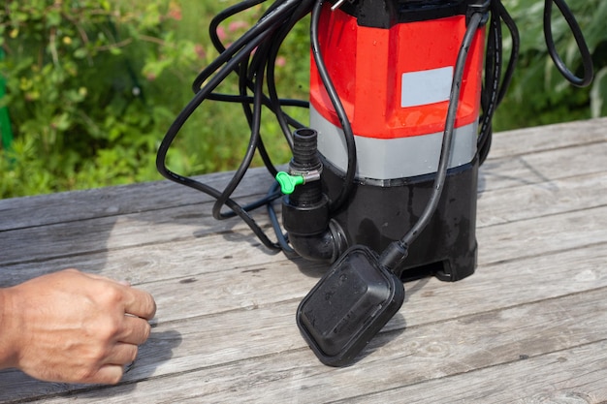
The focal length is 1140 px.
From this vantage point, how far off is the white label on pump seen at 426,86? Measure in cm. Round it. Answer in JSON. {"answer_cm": 108}
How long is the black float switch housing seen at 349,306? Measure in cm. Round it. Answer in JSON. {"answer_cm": 10}
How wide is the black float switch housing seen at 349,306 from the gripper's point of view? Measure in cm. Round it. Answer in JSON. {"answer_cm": 7}
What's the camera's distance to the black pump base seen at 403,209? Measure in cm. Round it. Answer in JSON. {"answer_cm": 112}
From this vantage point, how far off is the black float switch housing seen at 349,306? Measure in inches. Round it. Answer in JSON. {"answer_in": 41}
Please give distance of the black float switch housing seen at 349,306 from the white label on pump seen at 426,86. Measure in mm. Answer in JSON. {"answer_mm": 222}
